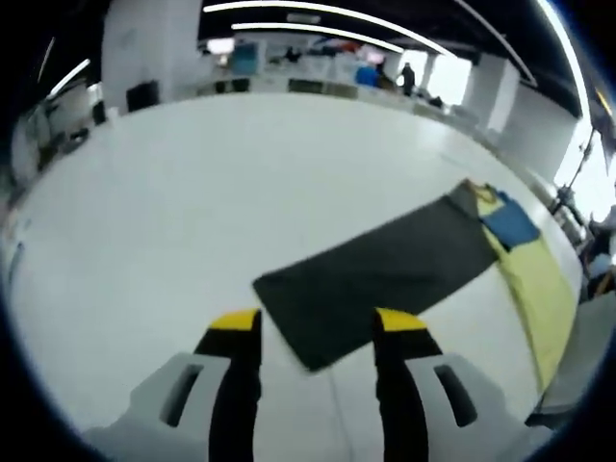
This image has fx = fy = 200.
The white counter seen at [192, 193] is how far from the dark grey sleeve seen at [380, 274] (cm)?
23.7
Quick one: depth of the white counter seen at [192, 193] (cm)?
22.6
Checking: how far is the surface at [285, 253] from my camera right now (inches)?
7.3
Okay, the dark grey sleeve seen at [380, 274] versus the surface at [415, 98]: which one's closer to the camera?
dark grey sleeve seen at [380, 274]
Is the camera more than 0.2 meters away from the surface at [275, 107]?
yes
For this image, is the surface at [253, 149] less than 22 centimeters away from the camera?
no
